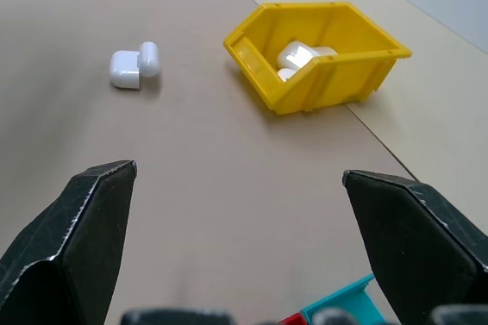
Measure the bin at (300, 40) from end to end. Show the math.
Actual size ≈ 15.3 cm
Opposite edges: (264, 4), (360, 100)
Apparent size = √((360 - 264)² + (100 - 4)²) = 136 px
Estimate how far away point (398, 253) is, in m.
0.075
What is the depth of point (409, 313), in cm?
7.1
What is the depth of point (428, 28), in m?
0.597
